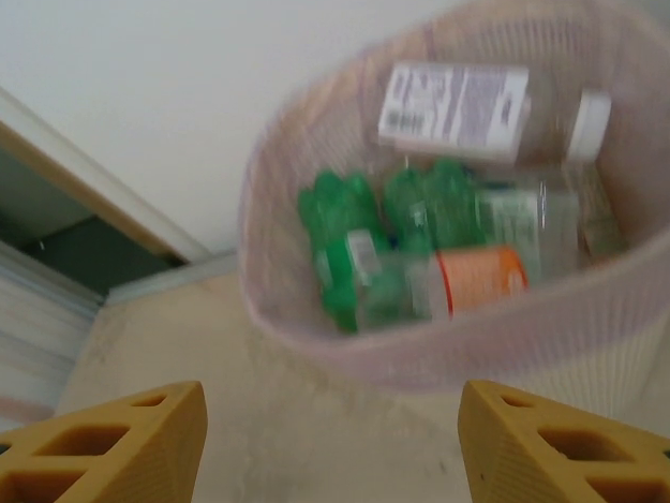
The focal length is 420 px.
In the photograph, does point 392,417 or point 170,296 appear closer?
point 392,417

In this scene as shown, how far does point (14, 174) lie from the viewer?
2911 mm

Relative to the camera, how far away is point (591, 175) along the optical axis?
0.309 m

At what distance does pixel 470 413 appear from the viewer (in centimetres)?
8.8

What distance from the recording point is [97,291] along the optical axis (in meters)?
0.969

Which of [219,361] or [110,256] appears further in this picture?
[110,256]

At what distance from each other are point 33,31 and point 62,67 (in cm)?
4.9

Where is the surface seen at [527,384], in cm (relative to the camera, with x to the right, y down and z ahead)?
(11.7, 8.1, 25.7)

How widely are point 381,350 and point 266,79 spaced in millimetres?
481

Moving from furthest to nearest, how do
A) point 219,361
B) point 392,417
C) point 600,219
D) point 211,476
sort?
point 219,361 → point 211,476 → point 392,417 → point 600,219

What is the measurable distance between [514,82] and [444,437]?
13.56 inches

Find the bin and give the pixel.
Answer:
[343, 348]

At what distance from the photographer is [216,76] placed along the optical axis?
56.8 centimetres

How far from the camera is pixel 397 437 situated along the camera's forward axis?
461mm

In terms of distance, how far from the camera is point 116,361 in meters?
0.789

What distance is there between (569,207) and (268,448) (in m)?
0.444

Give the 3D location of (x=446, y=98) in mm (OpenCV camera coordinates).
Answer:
(77, -106, 291)

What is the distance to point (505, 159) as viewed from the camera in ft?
0.931
